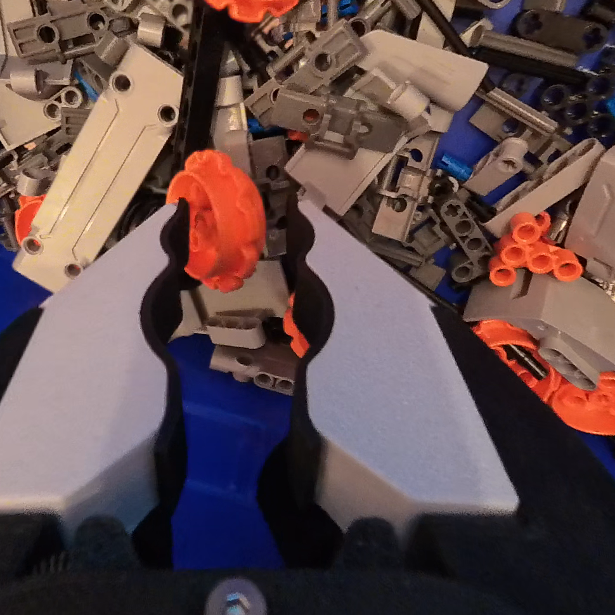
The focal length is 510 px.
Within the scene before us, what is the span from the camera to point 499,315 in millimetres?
175

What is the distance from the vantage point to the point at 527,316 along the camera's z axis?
0.556ft

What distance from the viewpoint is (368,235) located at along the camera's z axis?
0.553 ft

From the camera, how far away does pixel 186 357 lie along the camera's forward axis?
190mm

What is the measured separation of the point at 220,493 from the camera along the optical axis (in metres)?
0.156

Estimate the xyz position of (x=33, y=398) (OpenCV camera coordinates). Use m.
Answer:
(-0.041, 0.013, 0.073)

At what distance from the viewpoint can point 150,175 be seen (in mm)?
164

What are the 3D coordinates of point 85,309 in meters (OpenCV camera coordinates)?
(-0.041, 0.000, 0.089)

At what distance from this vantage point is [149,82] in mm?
142

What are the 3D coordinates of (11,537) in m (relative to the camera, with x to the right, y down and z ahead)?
(-0.035, 0.026, 0.058)

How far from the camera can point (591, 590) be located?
62 millimetres

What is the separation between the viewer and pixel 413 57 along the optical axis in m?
0.140
